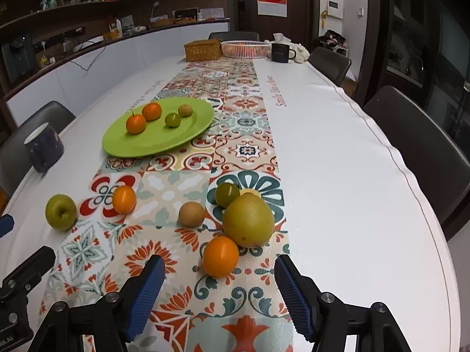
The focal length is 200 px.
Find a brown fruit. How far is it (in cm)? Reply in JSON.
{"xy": [191, 214], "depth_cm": 20.0}
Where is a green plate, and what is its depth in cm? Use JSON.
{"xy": [120, 146], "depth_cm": 30.9}
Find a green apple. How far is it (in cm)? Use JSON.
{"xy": [60, 212], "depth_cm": 19.9}
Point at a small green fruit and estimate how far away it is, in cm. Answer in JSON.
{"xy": [227, 194], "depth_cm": 21.4}
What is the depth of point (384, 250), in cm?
17.6
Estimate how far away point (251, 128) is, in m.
0.335
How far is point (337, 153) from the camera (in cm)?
28.6
